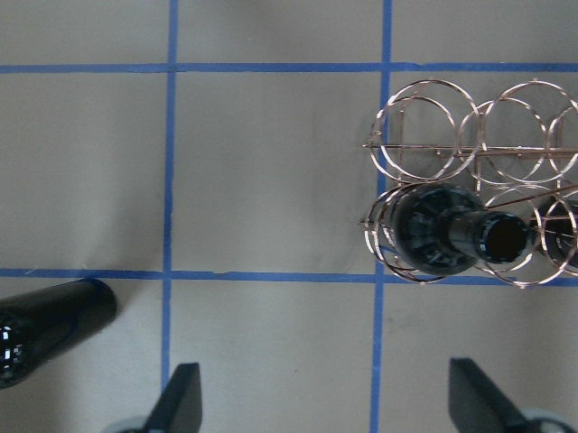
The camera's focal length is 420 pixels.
Depth to the bottle at pixel (45, 320), please. Measure in centimeters. Tell me briefly. Looks like 36.1 cm.
How much lateral travel brings the tool tip in line with the bottle at pixel (45, 320) (centimeters)? Tell me briefly. 22.6 cm to the left.
